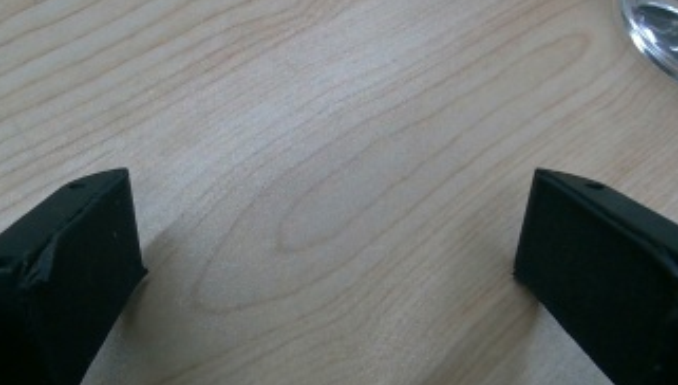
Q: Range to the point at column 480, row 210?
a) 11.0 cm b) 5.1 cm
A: a) 11.0 cm
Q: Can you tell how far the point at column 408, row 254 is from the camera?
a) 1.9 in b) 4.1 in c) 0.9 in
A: b) 4.1 in
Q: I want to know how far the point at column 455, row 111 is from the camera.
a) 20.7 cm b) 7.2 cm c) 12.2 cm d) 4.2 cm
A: c) 12.2 cm
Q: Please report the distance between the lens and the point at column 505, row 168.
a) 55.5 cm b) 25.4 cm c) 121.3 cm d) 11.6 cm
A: d) 11.6 cm
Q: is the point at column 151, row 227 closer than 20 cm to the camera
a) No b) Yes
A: b) Yes
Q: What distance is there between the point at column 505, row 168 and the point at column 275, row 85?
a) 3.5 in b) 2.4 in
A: b) 2.4 in
